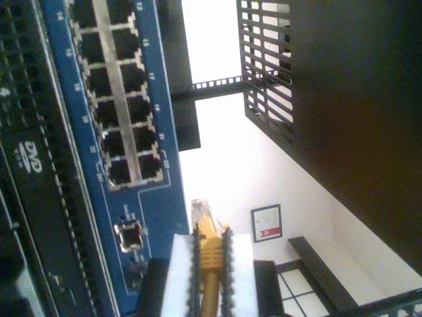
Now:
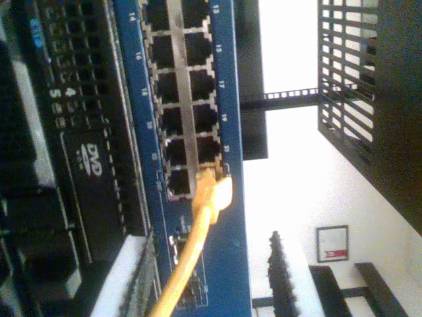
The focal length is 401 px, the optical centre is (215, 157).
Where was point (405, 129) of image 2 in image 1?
[320, 108]
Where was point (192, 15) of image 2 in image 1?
[117, 12]
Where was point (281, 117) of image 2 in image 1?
[210, 105]
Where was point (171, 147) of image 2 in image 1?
[108, 139]
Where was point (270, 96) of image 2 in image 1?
[198, 86]
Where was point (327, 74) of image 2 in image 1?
[249, 62]
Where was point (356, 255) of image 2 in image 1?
[288, 231]
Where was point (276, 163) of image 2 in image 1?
[209, 151]
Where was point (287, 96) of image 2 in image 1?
[214, 85]
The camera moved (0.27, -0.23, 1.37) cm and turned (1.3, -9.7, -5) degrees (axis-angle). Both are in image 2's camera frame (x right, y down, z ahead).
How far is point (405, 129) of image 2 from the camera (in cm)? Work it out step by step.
Same point in image 1: (320, 108)
Lens distortion: small
Corrected for the turn = (320, 108) rotated by (-1.3, 9.7, 5) degrees = (400, 127)
Parallax in x = 400 − 405 = -5 px, too small to triangulate
Depth ≈ 33.0 cm
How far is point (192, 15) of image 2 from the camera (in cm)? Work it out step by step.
Same point in image 1: (117, 12)
Lens distortion: small
Corrected for the turn = (117, 12) rotated by (-1.3, 9.7, 5) degrees = (199, 21)
Parallax in x = 199 − 192 = 7 px, too small to triangulate
Depth ≈ 15.0 cm
